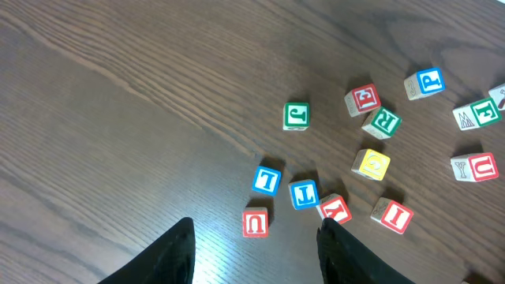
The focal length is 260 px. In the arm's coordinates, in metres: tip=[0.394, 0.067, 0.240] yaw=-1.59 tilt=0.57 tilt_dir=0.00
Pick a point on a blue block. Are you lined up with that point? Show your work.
Blue block: at (267, 177)
Spot straight below the gripper: (255, 191)
Error right in the picture ≈ 0.014 m
Error up in the picture ≈ 0.015 m
Picture right, in the arm's axes = (cos(yaw), sin(yaw)) = (cos(-1.59), sin(-1.59)) = (-0.019, -1.000)
Picture up, in the arm's axes = (-sin(yaw), cos(yaw)) = (1.000, -0.019)
Move = error right * picture right + error up * picture up = 0.014 * (-0.019, -1.000) + 0.015 * (1.000, -0.019) = (0.015, -0.014) m
Target = tip + move = (0.394, 0.067) + (0.015, -0.014) = (0.409, 0.053) m
Length of the move = sqrt(0.015^2 + (-0.014)^2) = 0.021 m
Lined up (within 0.02 m)? 0.021 >= 0.02, so no
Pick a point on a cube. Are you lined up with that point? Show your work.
Cube: at (371, 165)
Spot straight below the gripper: (255, 191)
Error right in the picture ≈ 0.139 m
Error up in the picture ≈ 0.032 m
Picture right, in the arm's axes = (cos(yaw), sin(yaw)) = (cos(-1.59), sin(-1.59)) = (-0.019, -1.000)
Picture up, in the arm's axes = (-sin(yaw), cos(yaw)) = (1.000, -0.019)
Move = error right * picture right + error up * picture up = 0.139 * (-0.019, -1.000) + 0.032 * (1.000, -0.019) = (0.029, -0.140) m
Target = tip + move = (0.394, 0.067) + (0.029, -0.140) = (0.423, -0.073) m
Length of the move = sqrt(0.029^2 + (-0.140)^2) = 0.143 m
Lined up (within 0.02 m)? 0.143 >= 0.02, so no
